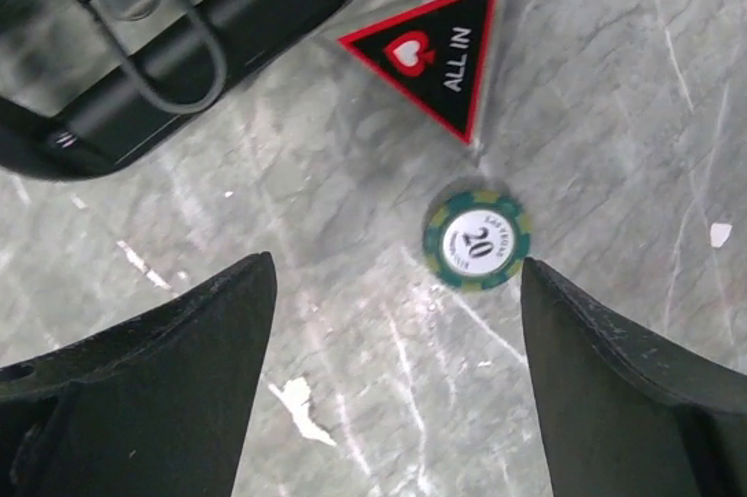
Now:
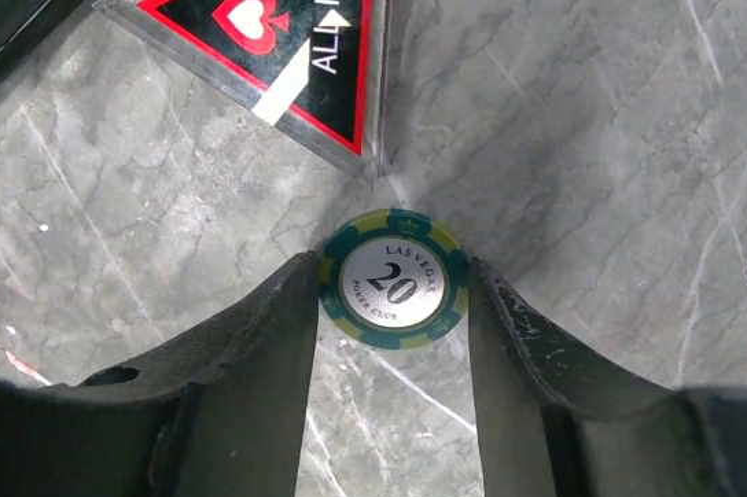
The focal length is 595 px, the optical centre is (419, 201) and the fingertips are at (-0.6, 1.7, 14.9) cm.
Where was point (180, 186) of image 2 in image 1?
[335, 165]
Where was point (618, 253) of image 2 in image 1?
[627, 222]
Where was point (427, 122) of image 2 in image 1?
[509, 128]
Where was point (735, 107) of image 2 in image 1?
[701, 126]
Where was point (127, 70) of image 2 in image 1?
[312, 83]
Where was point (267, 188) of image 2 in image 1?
[397, 169]
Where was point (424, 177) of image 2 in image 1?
[504, 165]
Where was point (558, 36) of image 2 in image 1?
[595, 76]
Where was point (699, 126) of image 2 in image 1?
[679, 137]
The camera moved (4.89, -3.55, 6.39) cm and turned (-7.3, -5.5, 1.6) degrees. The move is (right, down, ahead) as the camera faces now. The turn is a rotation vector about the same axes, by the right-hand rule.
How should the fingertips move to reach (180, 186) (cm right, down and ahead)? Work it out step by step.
Match in image 1: (335, 165)
Lens distortion: small
With the camera's turn undone = (335, 165) rotated by (7.3, 5.5, -1.6) degrees = (390, 90)
Disparity in x = 390 - 180 = 210 px
Pixels from centre = 390 - 419 = -29 px
Depth = (focal length · move right - pixels from centre · move ahead) / disparity = (595 · 4.89 - (-29) · 6.39) / 210 = (2909.55 - (-185.31)) / 210 = 3094.86 / 210 = 14.7 cm
Right of the camera = (x - centre x) · depth / focal length = (180 - 419) · 14.7 / 595 = -5.9 cm
Down from the camera = (y - centre y) · depth / focal length = (186 - 201) · 14.7 / 595 = -0.4 cm
From the fingertips = (right, down, depth) - fingertips = (-5.9, -0.4, 14.7) - (-0.6, 1.7, 14.9) = (-5.3, -2.1, -0.2) cm
Between the fingers? no
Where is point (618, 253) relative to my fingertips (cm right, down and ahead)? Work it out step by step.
Match in image 1: (627, 222)
Lens distortion: small
With the camera's turn undone = (627, 222) rotated by (7.3, 5.5, -1.6) degrees = (694, 138)
Disparity in y = 138 - 253 = -115 px
Pixels from centre = 138 - 201 = -63 px
Depth = (focal length · move down - pixels from centre · move ahead) / disparity = (595 · (-3.55) - (-63) · 6.39) / (-115) = (-2112.25 - (-402.57)) / (-115) = -1709.68 / (-115) = 14.9 cm
Right of the camera = (x - centre x) · depth / focal length = (618 - 419) · 14.9 / 595 = 5.0 cm
Down from the camera = (y - centre y) · depth / focal length = (253 - 201) · 14.9 / 595 = 1.3 cm
From the fingertips = (right, down, depth) - fingertips = (5.0, 1.3, 14.9) - (-0.6, 1.7, 14.9) = (5.6, -0.4, 0.0) cm
Between the fingers? no
